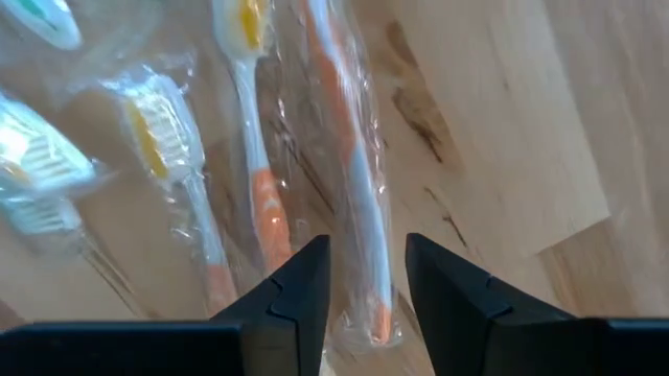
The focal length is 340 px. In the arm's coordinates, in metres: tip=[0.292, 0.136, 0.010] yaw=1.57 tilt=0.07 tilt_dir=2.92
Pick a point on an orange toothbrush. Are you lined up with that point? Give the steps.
Orange toothbrush: at (350, 188)
Spot straight below the gripper: (370, 228)
Offset right in the picture ≈ -0.007 m
Offset up in the picture ≈ 0.014 m
Picture right, in the arm's axes = (cos(yaw), sin(yaw)) = (cos(1.57), sin(1.57)) = (0.001, 1.000)
Picture up, in the arm's axes = (-sin(yaw), cos(yaw)) = (-1.000, 0.001)
Move = offset right * picture right + offset up * picture up = -0.007 * (0.001, 1.000) + 0.014 * (-1.000, 0.001) = (-0.014, -0.007) m
New position = tip + move = (0.292, 0.136) + (-0.014, -0.007) = (0.278, 0.129) m
Length of the move = sqrt((-0.014)^2 + (-0.007)^2) = 0.016 m
Lined up (within 0.02 m)? 0.016 < 0.02, so yes
